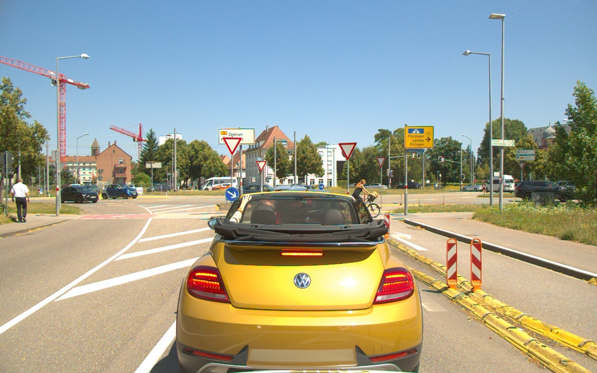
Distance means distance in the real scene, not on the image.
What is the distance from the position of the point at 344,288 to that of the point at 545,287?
5.77 meters

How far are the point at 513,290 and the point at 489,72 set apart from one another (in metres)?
28.3

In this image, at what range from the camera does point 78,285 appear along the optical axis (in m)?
7.90

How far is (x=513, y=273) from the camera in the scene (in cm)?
906

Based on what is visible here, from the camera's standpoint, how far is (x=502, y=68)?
2093 centimetres

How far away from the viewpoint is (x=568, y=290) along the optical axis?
7.50m

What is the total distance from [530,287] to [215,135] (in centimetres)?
1972

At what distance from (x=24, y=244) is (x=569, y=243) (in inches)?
575

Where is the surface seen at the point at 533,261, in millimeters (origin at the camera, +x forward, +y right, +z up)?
(10445, 4786, -1554)

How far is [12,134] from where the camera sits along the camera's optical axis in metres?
36.0

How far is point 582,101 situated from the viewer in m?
23.6

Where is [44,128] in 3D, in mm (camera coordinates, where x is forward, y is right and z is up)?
(35392, -18230, 3716)

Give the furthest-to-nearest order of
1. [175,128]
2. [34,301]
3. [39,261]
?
[175,128] > [39,261] > [34,301]

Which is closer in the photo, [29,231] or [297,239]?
[297,239]

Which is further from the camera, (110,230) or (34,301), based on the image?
(110,230)

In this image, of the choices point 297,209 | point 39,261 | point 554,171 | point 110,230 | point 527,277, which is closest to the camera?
point 297,209

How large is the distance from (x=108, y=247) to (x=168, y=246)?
1.64 m

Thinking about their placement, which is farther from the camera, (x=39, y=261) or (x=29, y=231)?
(x=29, y=231)

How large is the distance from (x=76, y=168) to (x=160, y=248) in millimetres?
71311

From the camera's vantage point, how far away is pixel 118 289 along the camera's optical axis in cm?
745

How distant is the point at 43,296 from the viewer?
7.04 m

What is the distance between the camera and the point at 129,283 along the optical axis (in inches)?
313

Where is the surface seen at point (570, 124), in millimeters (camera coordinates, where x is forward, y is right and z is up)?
(24069, 12811, 2699)
